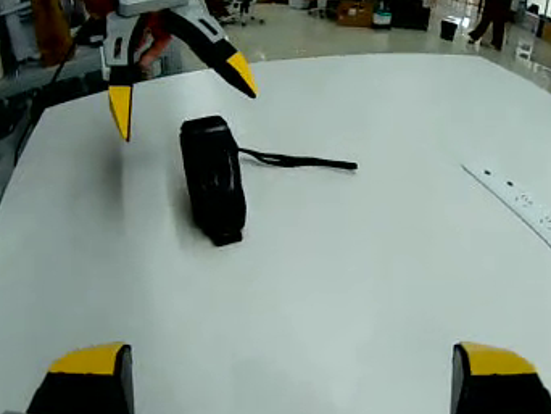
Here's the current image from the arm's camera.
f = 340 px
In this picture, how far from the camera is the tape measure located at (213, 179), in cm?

The tape measure located at (213, 179) sits about 26.7 cm away.

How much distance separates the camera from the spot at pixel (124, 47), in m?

0.271 m, roughly.

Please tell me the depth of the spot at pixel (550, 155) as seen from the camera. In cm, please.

Somewhere near 40.5 cm.

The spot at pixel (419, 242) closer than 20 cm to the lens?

no

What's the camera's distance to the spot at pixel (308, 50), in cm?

Close to 310.1 cm.

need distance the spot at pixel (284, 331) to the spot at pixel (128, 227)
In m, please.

Best guess: 0.174 m.

